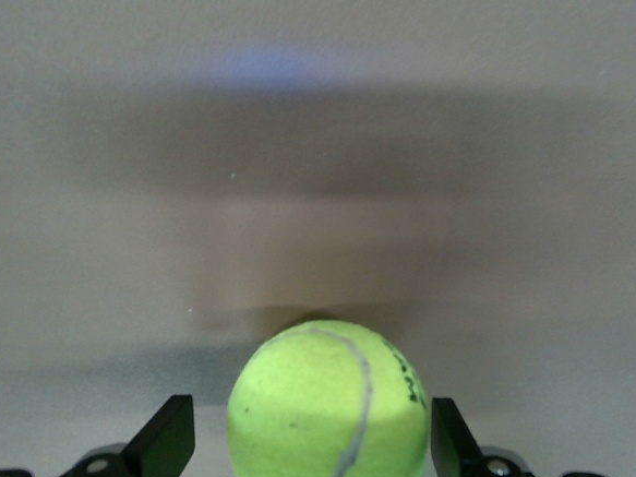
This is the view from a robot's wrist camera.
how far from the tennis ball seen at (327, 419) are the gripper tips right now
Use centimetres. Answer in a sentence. The straight-line distance between the gripper tips and the tennis ball seen at (327, 419) is 4.5 centimetres.
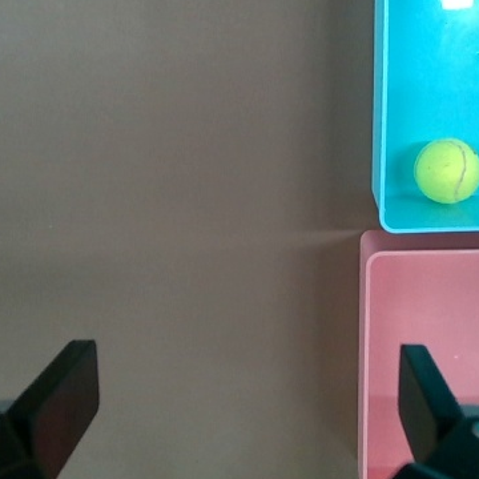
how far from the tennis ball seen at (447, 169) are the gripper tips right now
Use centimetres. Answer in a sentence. The straight-line distance between the gripper tips and the tennis ball seen at (447, 169) is 38.1 centimetres.
